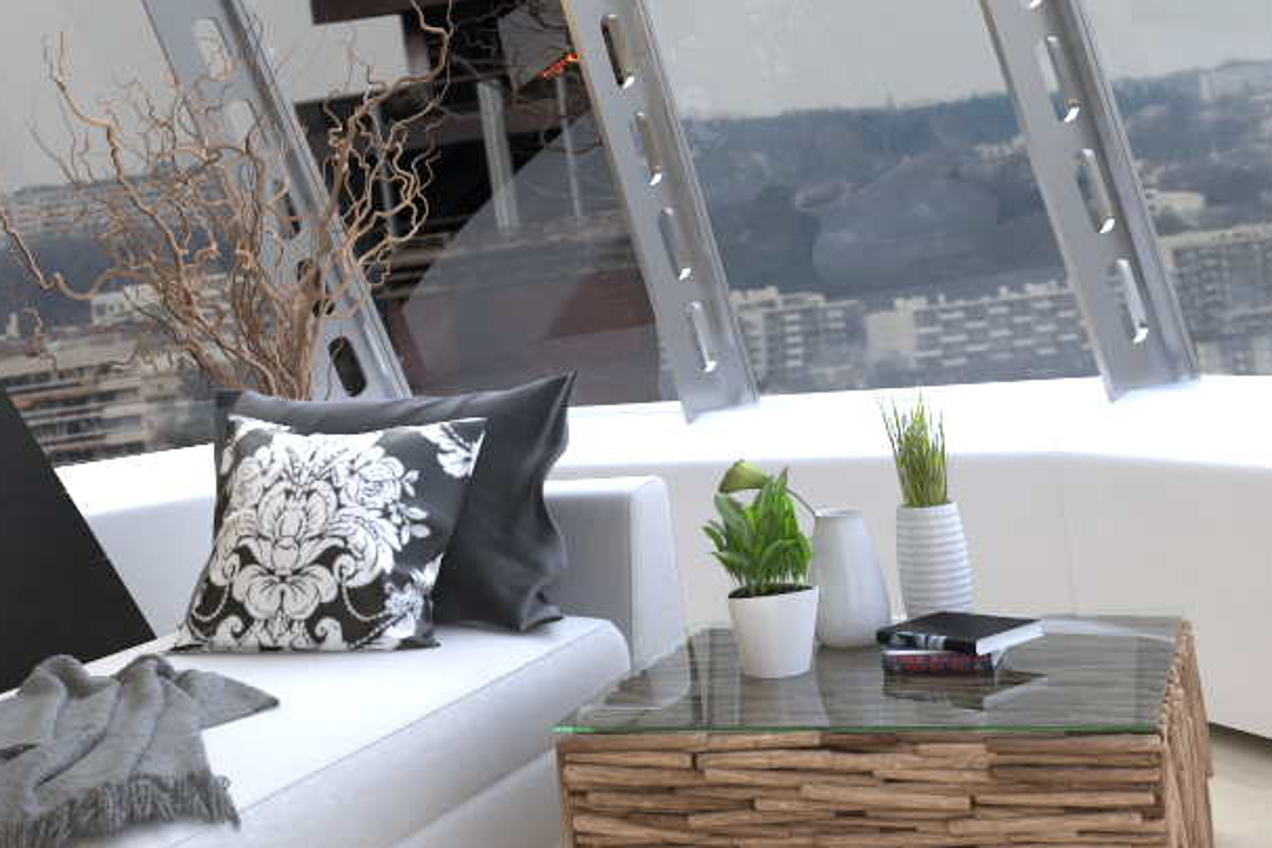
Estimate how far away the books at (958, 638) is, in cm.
331.4
